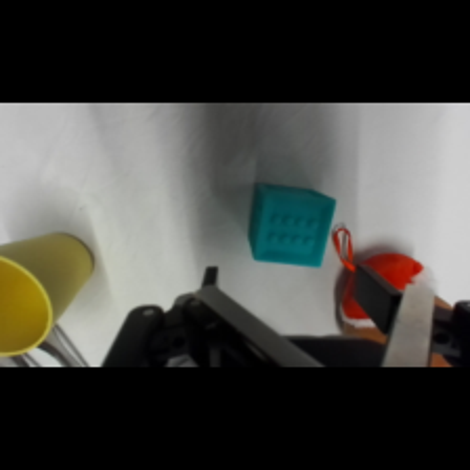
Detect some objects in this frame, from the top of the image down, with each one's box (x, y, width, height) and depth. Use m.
- teal cube: [250, 185, 86, 81], 0.193 m
- yellow cup: [0, 233, 94, 124], 0.172 m

